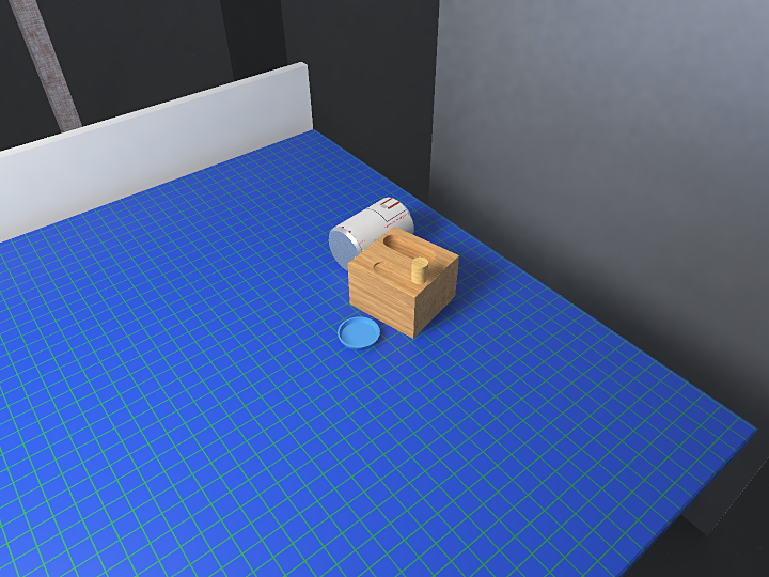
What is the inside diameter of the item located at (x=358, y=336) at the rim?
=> 5.1 cm
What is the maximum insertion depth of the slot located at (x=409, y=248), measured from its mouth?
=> 1.4 cm
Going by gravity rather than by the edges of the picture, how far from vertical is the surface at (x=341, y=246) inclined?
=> 0°
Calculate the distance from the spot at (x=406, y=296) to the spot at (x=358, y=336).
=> 9.0 cm
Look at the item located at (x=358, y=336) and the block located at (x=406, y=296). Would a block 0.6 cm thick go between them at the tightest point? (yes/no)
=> yes
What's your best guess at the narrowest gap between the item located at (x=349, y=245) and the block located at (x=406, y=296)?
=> 0.5 cm
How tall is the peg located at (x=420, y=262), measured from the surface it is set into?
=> 2.7 cm
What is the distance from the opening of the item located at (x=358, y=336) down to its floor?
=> 0.6 cm
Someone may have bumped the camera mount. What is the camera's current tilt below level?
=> 43°
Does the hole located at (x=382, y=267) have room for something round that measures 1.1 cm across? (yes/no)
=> yes
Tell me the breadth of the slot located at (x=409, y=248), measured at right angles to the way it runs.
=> 3.0 cm
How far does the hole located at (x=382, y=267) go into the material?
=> 0.3 cm
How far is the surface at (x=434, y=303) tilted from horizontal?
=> 90°
